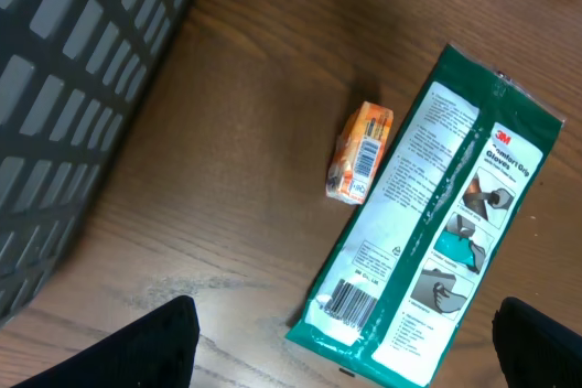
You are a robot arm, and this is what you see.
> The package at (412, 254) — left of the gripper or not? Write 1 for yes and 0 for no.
0
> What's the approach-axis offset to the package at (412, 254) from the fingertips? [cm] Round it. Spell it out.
nineteen centimetres
